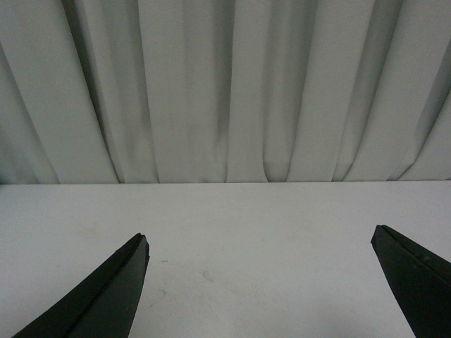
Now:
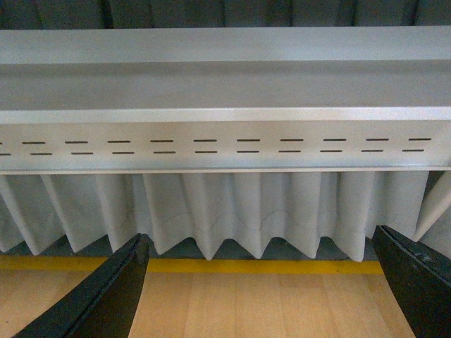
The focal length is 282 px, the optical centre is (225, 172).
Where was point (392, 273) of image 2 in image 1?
on the gripper
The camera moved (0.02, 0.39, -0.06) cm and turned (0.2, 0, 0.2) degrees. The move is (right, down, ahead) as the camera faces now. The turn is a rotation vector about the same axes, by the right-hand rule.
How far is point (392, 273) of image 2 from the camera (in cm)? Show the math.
In image 1: it moves with the camera, so can't triangulate
Depth ≈ 8.9 cm
